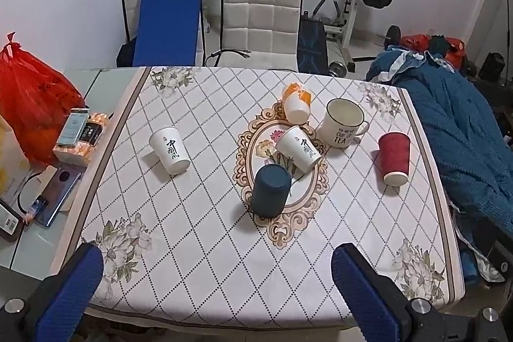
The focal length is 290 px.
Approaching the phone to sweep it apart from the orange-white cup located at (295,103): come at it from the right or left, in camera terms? right
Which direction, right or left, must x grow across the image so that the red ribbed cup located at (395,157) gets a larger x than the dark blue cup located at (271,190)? right
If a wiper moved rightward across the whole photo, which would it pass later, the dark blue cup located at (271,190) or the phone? the dark blue cup
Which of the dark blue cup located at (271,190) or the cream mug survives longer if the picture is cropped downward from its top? the dark blue cup
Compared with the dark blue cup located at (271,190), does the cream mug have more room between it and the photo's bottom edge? yes
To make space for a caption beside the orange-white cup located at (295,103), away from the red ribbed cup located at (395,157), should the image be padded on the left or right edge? left
